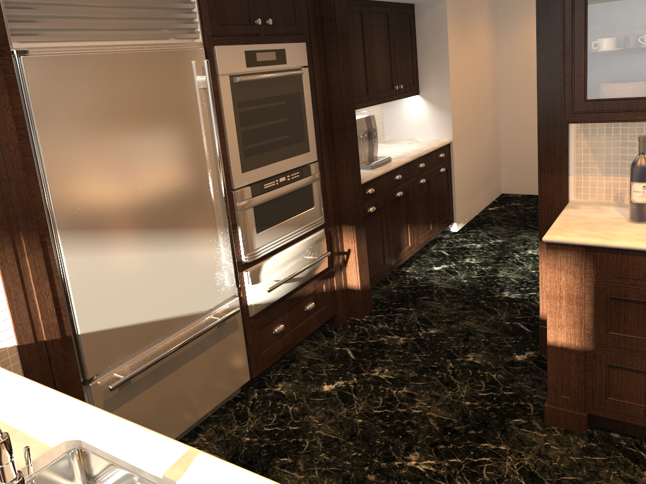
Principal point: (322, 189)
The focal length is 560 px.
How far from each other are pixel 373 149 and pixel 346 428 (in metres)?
2.27

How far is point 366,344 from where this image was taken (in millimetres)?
3435

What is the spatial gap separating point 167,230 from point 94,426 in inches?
46.8

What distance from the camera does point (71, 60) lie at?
6.71ft

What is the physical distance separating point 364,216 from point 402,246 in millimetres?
699

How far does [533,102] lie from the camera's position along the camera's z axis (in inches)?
245

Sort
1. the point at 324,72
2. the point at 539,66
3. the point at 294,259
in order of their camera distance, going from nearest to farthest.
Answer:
the point at 539,66 < the point at 294,259 < the point at 324,72

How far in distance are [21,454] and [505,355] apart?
2.58m

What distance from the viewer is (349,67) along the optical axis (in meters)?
3.50

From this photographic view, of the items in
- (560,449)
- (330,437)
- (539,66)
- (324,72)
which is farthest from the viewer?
(324,72)

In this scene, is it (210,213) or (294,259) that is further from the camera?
(294,259)

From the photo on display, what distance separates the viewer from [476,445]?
2.46 m

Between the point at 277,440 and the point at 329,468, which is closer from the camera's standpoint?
the point at 329,468

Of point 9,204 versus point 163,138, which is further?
point 163,138

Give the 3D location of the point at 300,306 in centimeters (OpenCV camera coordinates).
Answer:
(-13, 71, 335)

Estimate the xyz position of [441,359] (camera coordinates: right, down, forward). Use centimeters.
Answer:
(68, 97, 318)

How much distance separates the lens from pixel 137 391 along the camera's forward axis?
2.36m

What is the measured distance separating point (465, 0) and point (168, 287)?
4.20 meters

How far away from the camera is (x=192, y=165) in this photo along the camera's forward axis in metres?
2.56

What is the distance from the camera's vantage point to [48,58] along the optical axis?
1.97 meters

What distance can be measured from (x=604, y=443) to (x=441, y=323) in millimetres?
1303

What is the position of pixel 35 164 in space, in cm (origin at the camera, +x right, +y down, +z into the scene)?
(-102, -9, 197)

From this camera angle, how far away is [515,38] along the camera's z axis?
6.17 metres
